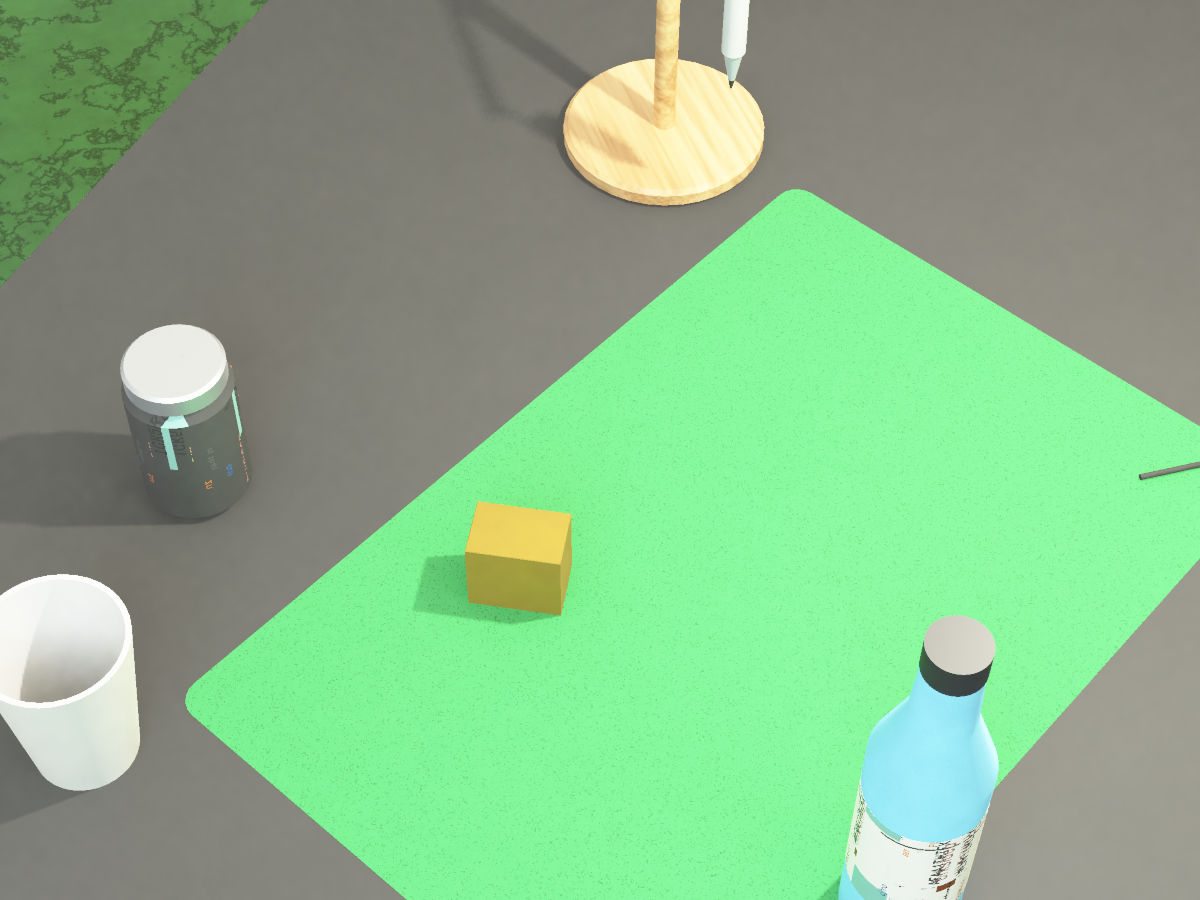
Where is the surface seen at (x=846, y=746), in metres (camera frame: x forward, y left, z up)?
(1.141, -0.130, -0.157)

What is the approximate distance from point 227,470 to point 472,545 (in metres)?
0.153

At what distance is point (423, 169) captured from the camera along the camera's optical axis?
141.4 centimetres

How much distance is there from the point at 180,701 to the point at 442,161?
1.426 feet

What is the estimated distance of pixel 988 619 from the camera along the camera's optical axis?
119.2 cm

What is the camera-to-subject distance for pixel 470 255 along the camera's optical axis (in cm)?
136.5

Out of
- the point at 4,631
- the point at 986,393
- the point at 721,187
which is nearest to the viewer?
the point at 4,631

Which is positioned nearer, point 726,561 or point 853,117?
point 726,561

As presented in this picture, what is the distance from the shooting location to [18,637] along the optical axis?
1098mm

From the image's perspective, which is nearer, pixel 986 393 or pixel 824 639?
pixel 824 639

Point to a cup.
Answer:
[62,662]

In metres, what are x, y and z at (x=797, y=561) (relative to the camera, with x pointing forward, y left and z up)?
(1.216, -0.111, -0.063)

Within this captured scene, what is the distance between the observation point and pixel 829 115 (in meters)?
1.448

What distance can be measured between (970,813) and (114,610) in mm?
434

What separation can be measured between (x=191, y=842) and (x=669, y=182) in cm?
53.3

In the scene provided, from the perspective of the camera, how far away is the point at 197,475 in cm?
119.8

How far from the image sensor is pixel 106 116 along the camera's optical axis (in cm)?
263.4

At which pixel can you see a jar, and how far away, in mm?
(185, 421), 1164 mm

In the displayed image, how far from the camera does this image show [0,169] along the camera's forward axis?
2.575m
